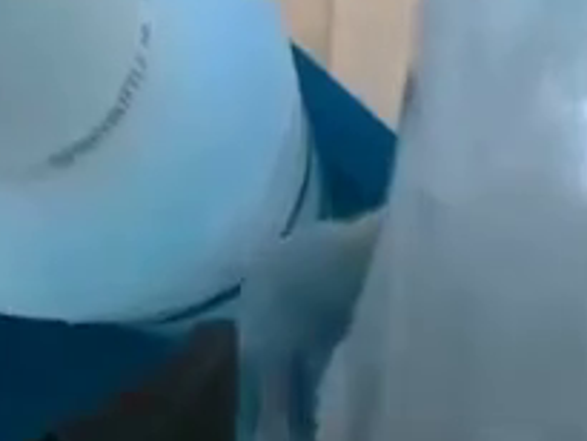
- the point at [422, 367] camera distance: 7.7 centimeters
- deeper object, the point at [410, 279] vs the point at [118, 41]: the point at [118, 41]
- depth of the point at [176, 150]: 16.0 centimeters
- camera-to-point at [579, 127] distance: 8.0 centimeters
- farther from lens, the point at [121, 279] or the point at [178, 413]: the point at [121, 279]
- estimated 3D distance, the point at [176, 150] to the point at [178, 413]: 8.5 centimeters
